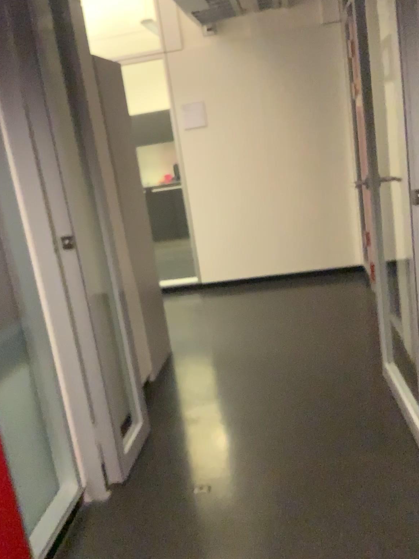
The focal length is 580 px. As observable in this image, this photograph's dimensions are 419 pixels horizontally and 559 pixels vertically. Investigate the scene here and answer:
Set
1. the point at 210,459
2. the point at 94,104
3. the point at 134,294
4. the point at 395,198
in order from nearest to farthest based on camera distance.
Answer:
1. the point at 210,459
2. the point at 94,104
3. the point at 395,198
4. the point at 134,294

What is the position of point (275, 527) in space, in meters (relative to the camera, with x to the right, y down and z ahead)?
(0.23, 0.88, 2.06)

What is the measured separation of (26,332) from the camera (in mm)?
2204

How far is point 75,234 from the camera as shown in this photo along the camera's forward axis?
242 cm

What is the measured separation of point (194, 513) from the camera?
2203mm

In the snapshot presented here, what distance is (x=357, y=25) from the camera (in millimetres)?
2765

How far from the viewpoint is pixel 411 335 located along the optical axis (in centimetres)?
245

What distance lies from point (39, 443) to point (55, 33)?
5.74ft

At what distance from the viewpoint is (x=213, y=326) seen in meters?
4.43

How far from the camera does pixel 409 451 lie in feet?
7.87

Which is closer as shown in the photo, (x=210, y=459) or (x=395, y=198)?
(x=210, y=459)

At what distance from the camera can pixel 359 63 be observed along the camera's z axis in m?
2.84

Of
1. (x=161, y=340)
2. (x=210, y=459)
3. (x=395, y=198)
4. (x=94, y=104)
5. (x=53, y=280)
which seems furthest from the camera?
(x=161, y=340)

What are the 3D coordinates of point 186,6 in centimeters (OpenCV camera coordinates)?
(-15, -177, 379)

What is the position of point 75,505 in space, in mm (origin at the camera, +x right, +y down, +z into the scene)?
(-545, 918, 2362)

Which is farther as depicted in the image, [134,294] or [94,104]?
[134,294]

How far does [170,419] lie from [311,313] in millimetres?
1735

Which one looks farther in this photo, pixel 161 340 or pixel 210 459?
pixel 161 340

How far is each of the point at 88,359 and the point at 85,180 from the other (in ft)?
2.61

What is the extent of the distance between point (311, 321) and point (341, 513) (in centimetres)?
218

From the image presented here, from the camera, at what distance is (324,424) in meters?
2.72

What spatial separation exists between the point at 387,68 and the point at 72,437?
2.22 metres

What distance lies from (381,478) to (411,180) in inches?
44.7
